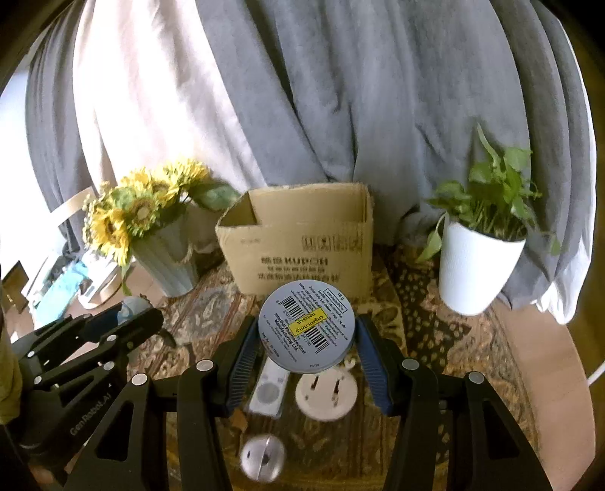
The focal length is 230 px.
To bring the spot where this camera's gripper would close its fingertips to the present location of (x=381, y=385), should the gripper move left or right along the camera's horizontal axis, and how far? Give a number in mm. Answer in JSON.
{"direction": "right", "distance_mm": 24}

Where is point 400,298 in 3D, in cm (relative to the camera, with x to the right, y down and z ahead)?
(15.9, 6.6, 36.8)

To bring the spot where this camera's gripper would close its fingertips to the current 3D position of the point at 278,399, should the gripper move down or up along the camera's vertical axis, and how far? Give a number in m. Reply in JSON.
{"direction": "down", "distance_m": 0.133}

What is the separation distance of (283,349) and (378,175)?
0.332m

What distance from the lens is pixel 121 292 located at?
18.64 inches

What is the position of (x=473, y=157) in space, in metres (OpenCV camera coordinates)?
(0.288, -0.176, 0.296)

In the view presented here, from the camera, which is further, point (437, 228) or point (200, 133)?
point (200, 133)

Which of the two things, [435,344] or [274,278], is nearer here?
[435,344]

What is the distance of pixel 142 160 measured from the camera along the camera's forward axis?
1.322 ft

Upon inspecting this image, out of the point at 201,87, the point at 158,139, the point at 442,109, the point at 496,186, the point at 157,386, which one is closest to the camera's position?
the point at 157,386

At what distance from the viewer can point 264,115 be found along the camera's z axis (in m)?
0.326

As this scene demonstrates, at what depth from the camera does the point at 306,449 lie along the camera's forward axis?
196 millimetres

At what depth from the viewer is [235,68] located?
0.927 ft

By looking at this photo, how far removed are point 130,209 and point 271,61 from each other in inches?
12.45

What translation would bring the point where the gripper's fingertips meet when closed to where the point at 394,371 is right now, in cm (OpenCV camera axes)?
(2.9, 0.2, -6.0)

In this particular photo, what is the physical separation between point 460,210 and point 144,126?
2.011ft

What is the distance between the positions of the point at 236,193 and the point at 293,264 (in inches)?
8.20

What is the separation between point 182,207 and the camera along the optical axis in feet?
1.270

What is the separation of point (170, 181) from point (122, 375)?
13.86 inches

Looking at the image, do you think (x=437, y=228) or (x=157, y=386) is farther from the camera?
(x=437, y=228)

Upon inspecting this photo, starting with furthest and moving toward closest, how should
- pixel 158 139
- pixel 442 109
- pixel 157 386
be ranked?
pixel 158 139, pixel 442 109, pixel 157 386

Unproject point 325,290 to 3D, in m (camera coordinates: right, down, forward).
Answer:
(0.010, 0.016, 0.119)

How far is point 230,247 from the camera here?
0.349 meters

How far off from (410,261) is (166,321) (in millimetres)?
491

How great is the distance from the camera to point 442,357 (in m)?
0.263

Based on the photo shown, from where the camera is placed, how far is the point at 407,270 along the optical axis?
1.359 ft

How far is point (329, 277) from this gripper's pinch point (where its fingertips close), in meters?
0.227
